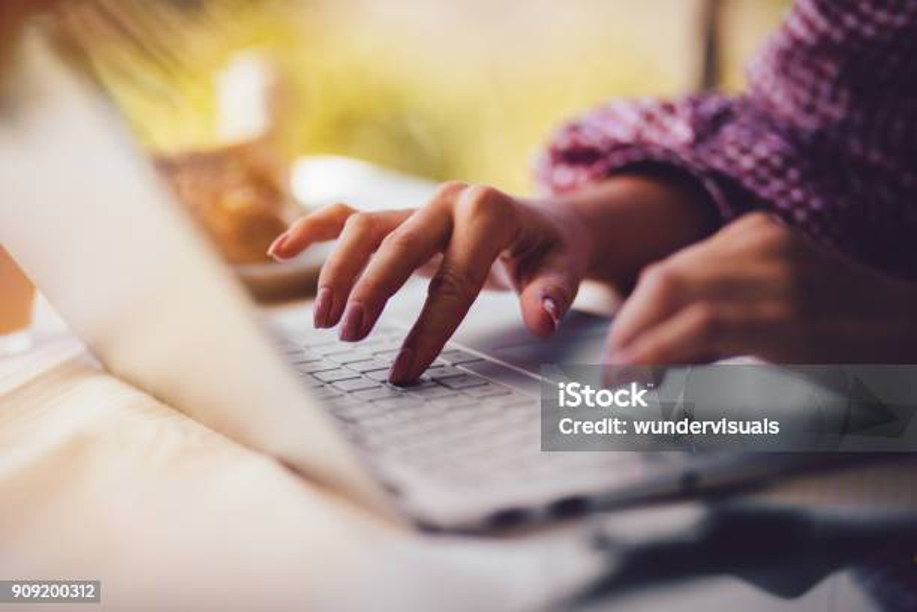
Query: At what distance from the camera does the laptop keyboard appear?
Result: Roughly 57.4 cm
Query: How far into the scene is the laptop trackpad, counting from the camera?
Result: Roughly 70.5 cm
